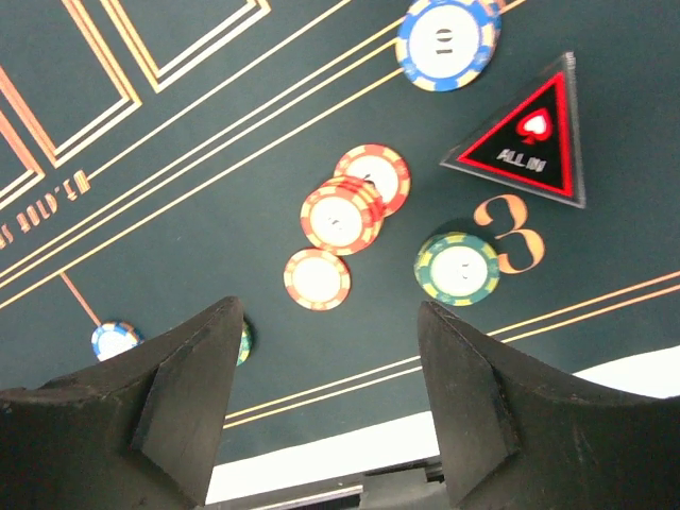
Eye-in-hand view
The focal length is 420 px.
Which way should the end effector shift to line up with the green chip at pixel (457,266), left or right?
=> Right.
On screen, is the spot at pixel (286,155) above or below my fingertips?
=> Above.
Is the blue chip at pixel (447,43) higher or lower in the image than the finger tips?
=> Higher.
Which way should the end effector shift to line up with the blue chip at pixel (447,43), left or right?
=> Right.
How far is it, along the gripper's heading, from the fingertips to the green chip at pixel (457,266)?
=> 5.2 cm.
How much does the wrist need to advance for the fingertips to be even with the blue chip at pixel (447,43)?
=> 10.1 cm.
